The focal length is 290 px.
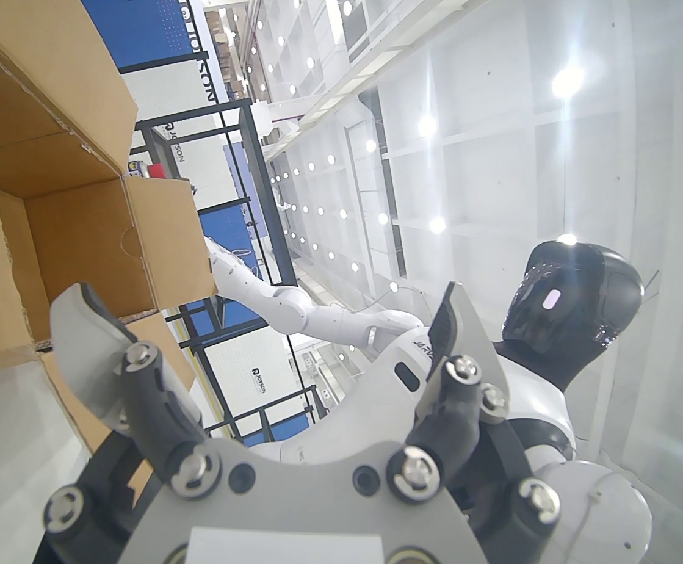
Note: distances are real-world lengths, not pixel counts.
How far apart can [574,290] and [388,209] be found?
5.164 meters

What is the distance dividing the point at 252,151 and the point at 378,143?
4718mm

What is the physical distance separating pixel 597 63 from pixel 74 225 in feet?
11.943

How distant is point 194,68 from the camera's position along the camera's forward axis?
2.345 meters

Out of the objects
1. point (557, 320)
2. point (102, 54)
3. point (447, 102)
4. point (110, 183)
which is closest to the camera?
point (102, 54)

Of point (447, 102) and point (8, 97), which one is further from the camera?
point (447, 102)

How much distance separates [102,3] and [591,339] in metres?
3.699

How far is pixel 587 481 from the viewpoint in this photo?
1.087 ft

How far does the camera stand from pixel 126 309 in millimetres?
418

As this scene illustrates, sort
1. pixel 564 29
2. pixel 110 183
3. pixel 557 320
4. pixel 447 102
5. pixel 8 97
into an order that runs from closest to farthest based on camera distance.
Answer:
pixel 8 97
pixel 110 183
pixel 557 320
pixel 564 29
pixel 447 102

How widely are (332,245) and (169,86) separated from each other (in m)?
5.144

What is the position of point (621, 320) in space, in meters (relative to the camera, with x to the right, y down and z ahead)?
(0.466, 0.063, 0.515)

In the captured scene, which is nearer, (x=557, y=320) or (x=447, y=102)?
(x=557, y=320)

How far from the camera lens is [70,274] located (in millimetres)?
392

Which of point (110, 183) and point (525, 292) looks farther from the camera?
point (525, 292)

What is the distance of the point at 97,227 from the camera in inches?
15.84

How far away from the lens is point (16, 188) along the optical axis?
13.19 inches

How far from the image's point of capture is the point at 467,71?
132.73 inches

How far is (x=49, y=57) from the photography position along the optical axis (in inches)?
8.39

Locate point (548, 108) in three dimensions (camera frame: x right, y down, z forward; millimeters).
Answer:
(1988, -1661, 2862)

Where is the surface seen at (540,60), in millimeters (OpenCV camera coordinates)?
(1868, -2060, 2725)

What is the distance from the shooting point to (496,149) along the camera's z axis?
348.2 centimetres

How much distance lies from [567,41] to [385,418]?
3.586m
